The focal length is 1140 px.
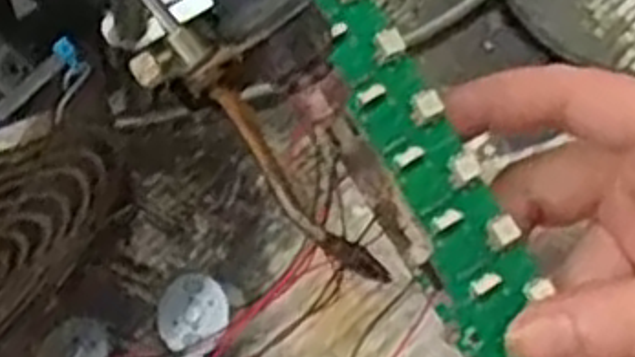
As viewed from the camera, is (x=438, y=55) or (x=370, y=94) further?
(x=438, y=55)

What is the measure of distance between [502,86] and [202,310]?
0.11 m

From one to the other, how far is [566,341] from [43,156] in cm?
14.1

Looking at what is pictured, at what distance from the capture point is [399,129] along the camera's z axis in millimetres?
315

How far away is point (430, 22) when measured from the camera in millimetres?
393

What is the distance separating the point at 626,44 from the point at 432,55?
0.06m

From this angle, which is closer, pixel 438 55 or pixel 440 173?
pixel 440 173

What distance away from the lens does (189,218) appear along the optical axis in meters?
0.36

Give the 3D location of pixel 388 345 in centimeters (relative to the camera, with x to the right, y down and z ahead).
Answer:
(2.1, 5.0, 35.1)

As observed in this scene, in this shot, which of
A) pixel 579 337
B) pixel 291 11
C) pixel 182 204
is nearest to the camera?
pixel 291 11

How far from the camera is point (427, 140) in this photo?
31.7cm

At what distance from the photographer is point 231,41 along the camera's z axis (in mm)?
251

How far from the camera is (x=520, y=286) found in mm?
316

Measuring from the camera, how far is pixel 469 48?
39.4 centimetres

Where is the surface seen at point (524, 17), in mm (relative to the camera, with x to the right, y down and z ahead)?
(70, -55, 392)

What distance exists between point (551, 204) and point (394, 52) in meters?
0.07

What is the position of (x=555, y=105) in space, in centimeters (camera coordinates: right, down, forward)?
(6.4, -2.0, 31.4)

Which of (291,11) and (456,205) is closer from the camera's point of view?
(291,11)

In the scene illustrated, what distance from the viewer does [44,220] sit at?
297 millimetres

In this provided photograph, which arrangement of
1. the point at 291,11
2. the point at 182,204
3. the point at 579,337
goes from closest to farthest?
the point at 291,11 → the point at 579,337 → the point at 182,204

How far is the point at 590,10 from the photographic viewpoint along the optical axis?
39.8cm

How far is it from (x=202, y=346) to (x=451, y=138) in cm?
9.4

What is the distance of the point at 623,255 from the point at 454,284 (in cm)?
5.5
